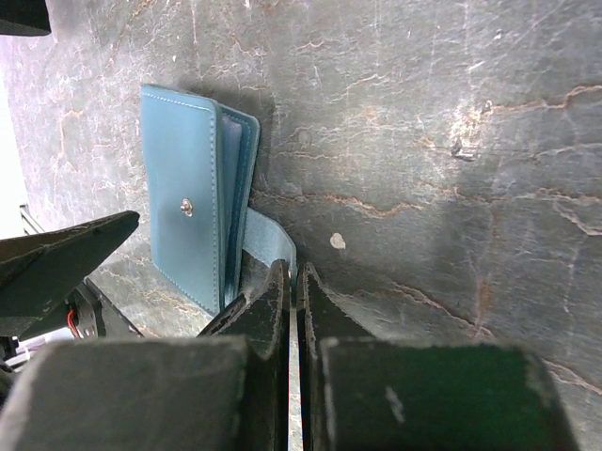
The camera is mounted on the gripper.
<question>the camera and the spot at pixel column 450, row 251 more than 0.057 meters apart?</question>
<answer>yes</answer>
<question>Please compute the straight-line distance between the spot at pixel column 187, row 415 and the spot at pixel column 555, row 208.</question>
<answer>0.094 meters</answer>
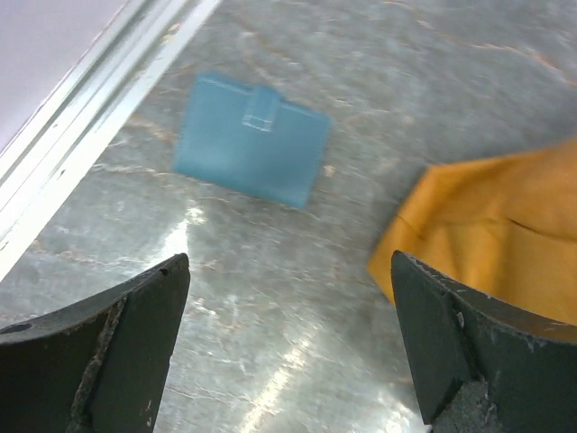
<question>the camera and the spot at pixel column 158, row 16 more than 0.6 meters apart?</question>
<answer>no</answer>
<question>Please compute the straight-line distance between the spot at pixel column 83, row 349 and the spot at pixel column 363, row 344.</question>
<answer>0.260 meters</answer>
